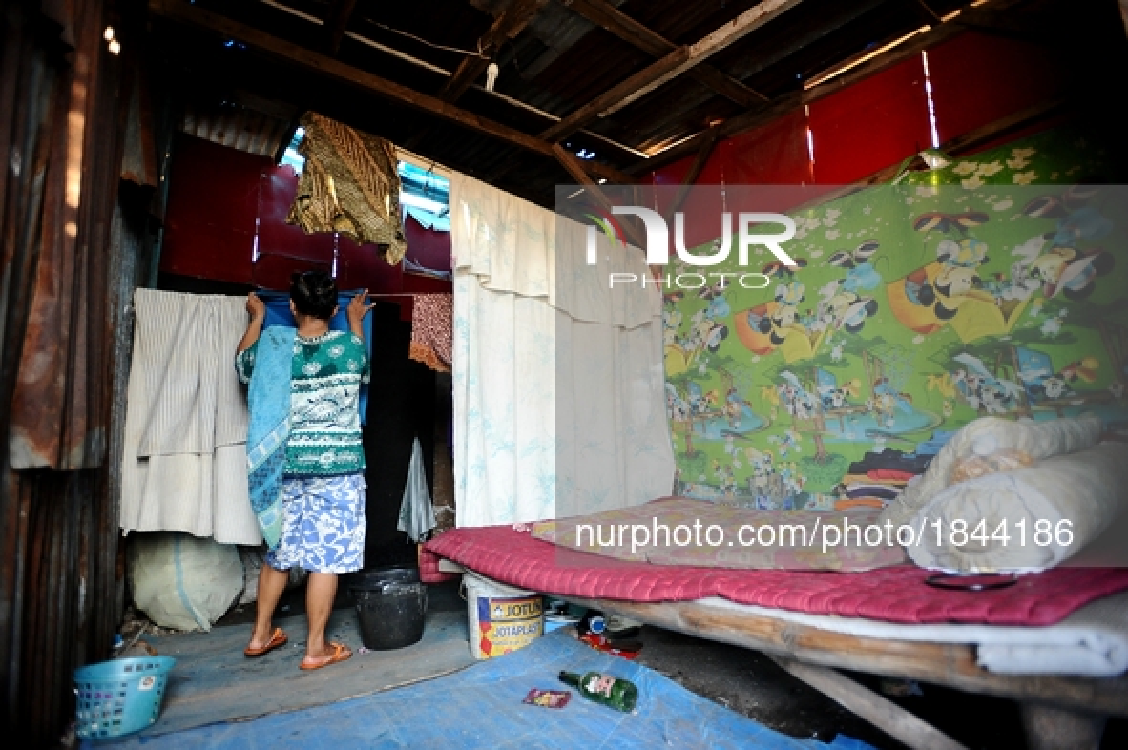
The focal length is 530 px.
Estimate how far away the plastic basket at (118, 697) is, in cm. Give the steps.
Edge pixels: (73, 678), (168, 678)
Physical size ≈ 33.9 cm
Size in the image = 168 - 73 = 95 px
Distance from the camera = focal length × physical size / size in the image = 530 × 33.9 / 95 = 189.1 cm
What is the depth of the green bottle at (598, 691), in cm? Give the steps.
Edge pixels: (558, 673), (637, 700)
Physical size ≈ 33.6 cm
Size in the image = √((637 - 558)² + (700 - 673)²) = 83 px
Distance from the camera = focal length × physical size / size in the image = 530 × 33.6 / 83 = 214.6 cm
